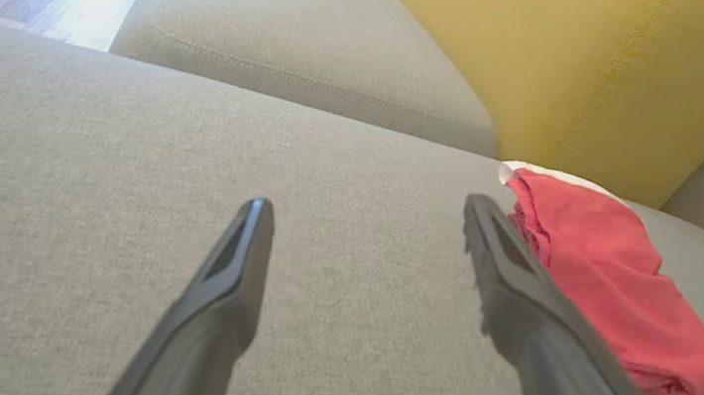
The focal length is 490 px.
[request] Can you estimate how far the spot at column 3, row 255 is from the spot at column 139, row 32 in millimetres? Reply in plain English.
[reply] The straight-line distance between the spot at column 139, row 32 and the spot at column 3, row 255 is 443 millimeters.
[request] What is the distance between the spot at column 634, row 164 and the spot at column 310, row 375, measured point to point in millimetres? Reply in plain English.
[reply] The distance from the spot at column 634, row 164 to the spot at column 310, row 375 is 707 millimeters.
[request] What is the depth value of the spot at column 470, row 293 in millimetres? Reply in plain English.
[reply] Looking through the camera, the spot at column 470, row 293 is about 309 millimeters away.
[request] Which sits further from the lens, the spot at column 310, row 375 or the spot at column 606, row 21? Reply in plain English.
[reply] Comparing how far the spot at column 606, row 21 and the spot at column 310, row 375 are from the camera, the farther is the spot at column 606, row 21.
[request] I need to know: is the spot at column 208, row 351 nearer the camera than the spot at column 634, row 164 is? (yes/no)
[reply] yes
